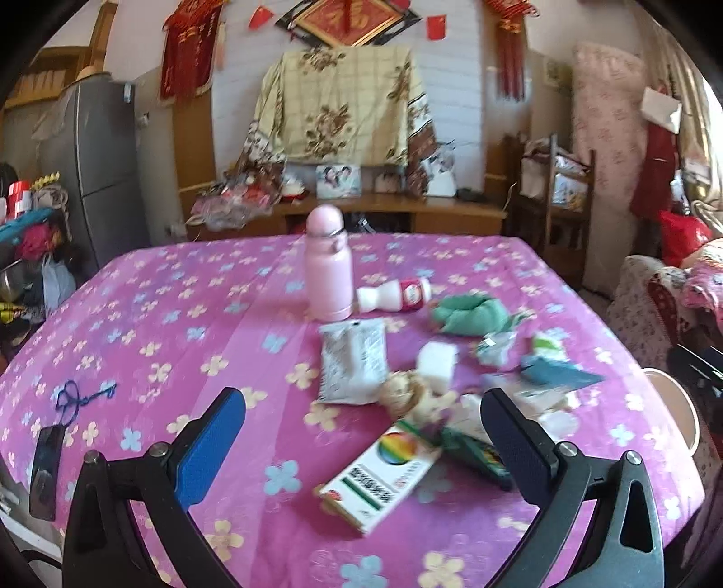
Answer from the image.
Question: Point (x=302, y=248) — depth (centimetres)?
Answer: 69.2

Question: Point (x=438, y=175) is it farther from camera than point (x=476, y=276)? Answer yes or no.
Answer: Yes.

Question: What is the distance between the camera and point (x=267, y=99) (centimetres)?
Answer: 112.6

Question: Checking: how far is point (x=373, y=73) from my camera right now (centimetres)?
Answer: 110.3

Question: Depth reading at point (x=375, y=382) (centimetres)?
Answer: 29.0

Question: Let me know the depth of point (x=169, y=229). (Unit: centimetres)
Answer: 167.9

